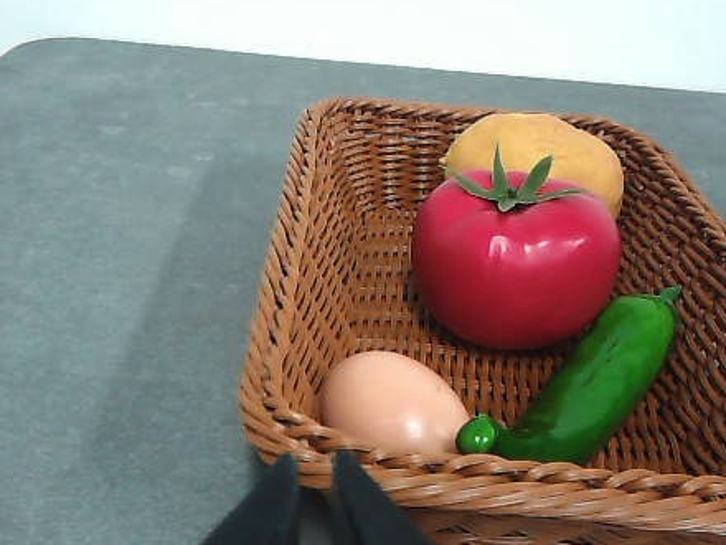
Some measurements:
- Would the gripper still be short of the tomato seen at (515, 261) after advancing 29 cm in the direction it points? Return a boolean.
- false
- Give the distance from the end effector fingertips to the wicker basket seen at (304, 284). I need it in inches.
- About 6.6 in from the wicker basket seen at (304, 284).
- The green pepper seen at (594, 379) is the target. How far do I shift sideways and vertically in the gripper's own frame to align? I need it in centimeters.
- To center the green pepper seen at (594, 379) on the tool axis, the gripper moves 10.4 cm to the right and 5.8 cm down.
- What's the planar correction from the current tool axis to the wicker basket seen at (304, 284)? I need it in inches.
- To center the wicker basket seen at (304, 284) on the tool axis, the gripper moves 0.2 in to the left and 1.0 in down.
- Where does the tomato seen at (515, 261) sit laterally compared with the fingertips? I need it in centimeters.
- That's 8.0 cm to the right.
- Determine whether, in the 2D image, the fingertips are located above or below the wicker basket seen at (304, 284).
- The fingertips appear below the wicker basket seen at (304, 284) in the 2D image.
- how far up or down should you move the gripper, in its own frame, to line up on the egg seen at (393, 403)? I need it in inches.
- The TCP, moving up or down in the gripper's own frame to center on the egg seen at (393, 403), needs to go 2.1 in down.
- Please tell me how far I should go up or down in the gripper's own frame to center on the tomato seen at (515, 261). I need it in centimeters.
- For the arm to point straight at the tomato seen at (515, 261), its up/down shift in gripper coordinates is 2.3 cm down.
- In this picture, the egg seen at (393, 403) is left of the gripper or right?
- From what I can see, right.
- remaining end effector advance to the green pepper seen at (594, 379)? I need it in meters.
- 0.150 m or so.
